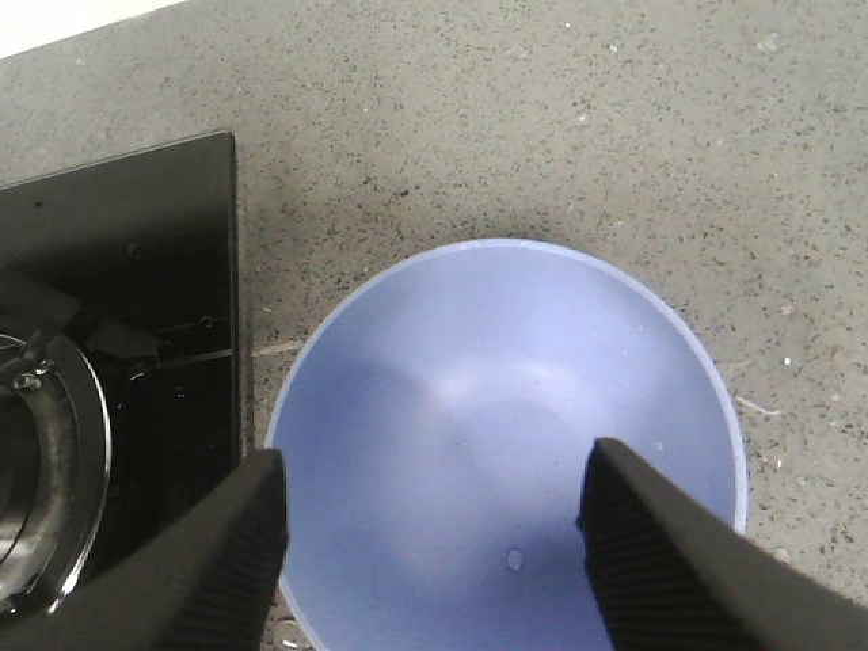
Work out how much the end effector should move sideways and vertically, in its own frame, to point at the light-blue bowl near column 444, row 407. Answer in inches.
Go 0.1 in to the right and 2.6 in down.
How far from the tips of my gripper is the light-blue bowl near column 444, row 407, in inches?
Something like 6.5 in.
